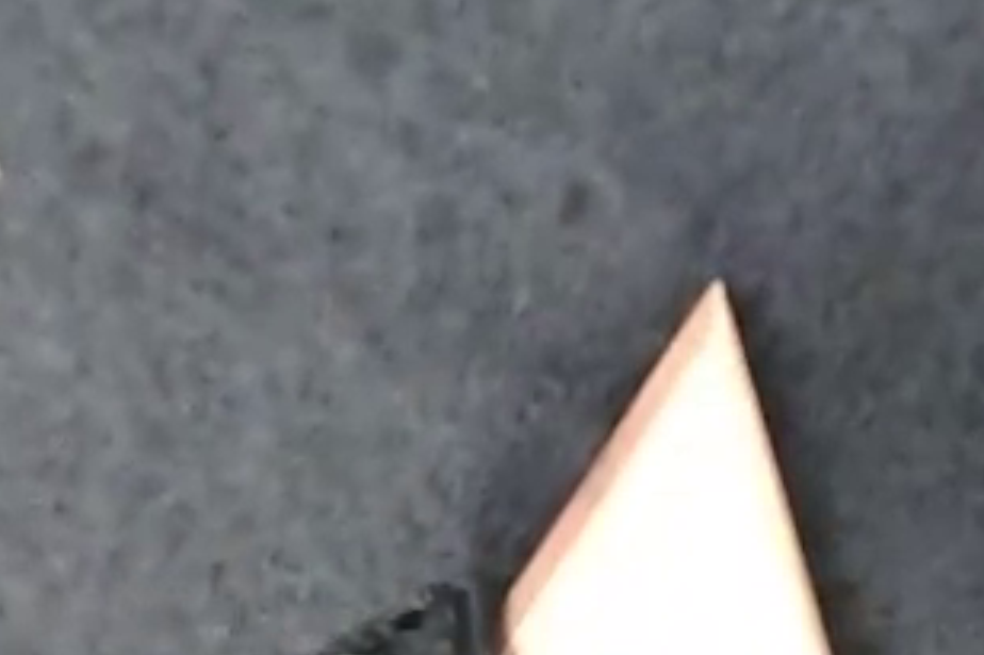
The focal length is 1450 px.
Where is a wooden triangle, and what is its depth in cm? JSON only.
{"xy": [666, 605], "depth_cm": 11.1}
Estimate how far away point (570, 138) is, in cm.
9.7
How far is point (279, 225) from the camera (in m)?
0.103
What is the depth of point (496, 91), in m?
0.095
